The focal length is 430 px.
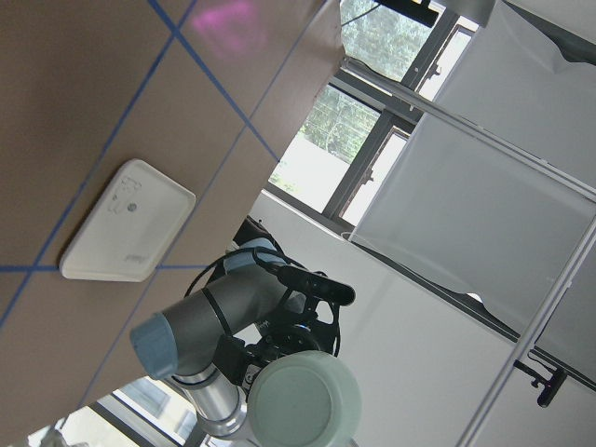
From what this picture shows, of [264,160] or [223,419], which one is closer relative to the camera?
[223,419]

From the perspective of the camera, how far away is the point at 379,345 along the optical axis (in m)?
2.404

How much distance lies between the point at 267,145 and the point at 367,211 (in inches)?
56.84

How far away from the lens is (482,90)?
2.561 m

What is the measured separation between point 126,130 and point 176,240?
424mm

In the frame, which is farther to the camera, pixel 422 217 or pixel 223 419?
pixel 422 217

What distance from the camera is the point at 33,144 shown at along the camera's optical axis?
510mm

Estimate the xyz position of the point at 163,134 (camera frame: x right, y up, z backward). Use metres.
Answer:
(-0.229, 0.155, -0.737)

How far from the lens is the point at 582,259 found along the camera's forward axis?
1.226 metres

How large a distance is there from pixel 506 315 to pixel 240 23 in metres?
2.217

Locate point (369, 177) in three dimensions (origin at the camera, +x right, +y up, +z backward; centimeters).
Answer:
(46.5, 31.4, -282.6)

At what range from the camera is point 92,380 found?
1.031m

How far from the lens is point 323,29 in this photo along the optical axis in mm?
1108

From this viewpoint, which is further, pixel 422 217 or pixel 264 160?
pixel 422 217

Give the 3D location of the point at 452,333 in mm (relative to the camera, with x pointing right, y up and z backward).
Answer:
(839, -591, -2354)

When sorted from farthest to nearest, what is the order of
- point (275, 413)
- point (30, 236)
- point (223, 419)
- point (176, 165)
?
point (176, 165) → point (223, 419) → point (30, 236) → point (275, 413)

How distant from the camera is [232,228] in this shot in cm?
135.4

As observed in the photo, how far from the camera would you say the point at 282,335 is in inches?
18.32

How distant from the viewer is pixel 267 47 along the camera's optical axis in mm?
895

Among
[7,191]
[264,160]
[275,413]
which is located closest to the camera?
[275,413]

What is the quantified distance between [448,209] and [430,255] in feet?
0.938

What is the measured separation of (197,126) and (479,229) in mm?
2034

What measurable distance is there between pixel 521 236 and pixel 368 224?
0.840m
